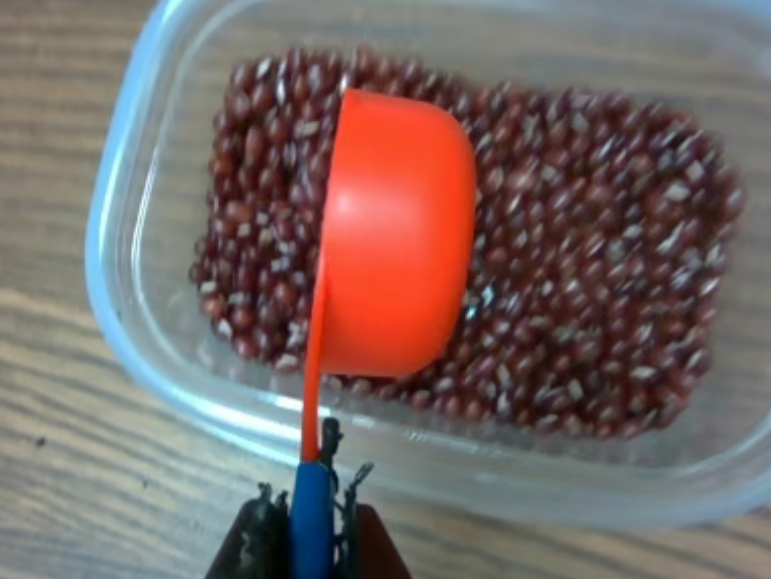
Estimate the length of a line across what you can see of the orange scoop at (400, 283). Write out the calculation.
True size ≈ 2.9 cm
Opposite edges: (318, 273), (463, 292)
Size in pixels = √((463 - 318)² + (292 - 273)²) = 146 px
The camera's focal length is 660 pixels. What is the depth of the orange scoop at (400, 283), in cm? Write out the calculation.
Distance = focal length × true size / size in pixels = 660 × 2.9 / 146 = 13.1 cm
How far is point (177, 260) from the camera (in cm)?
16.6
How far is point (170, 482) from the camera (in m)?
0.209
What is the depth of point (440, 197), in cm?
12.6
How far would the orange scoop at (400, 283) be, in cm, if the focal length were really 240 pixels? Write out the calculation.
Distance = focal length × true size / size in pixels = 240 × 2.9 / 146 = 4.8 cm
